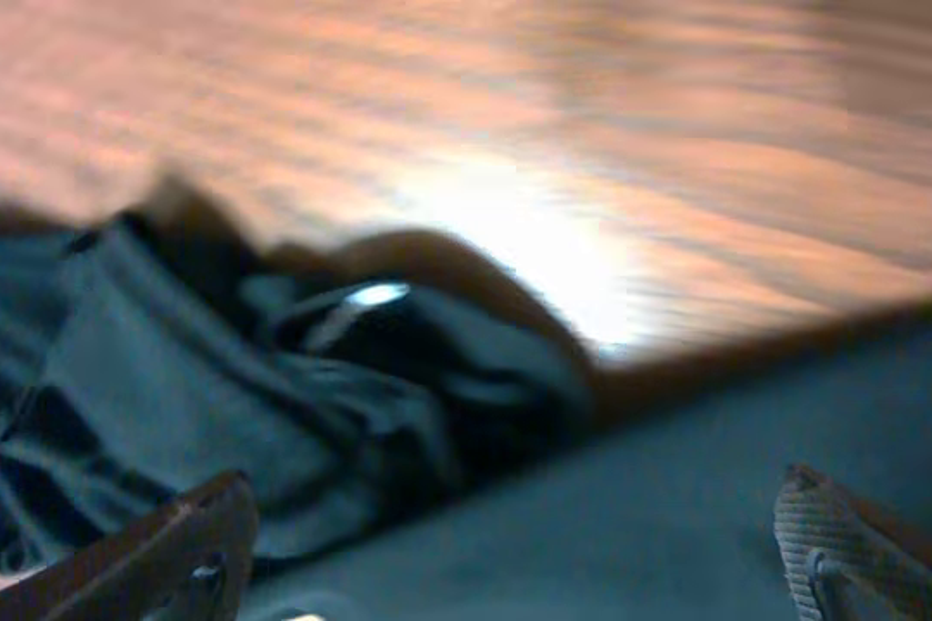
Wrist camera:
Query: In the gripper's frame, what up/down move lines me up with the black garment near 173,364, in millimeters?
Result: 43 mm down.
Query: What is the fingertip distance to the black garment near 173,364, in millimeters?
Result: 190 mm.
